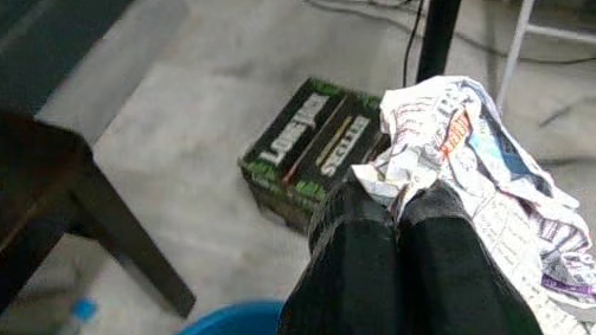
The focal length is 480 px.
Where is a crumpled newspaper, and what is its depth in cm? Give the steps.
Position in the image: (493, 198)
Edge pixels: (383, 98), (595, 307)
Size in the image = √((595 − 383)² + (307 − 98)²) = 298 px
True size ≈ 7.9 cm
Distance from the camera = focal length × true size / size in the image = 480 × 7.9 / 298 = 12.7 cm
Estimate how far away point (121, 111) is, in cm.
99.5
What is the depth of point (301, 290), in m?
0.065
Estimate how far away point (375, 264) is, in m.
0.064
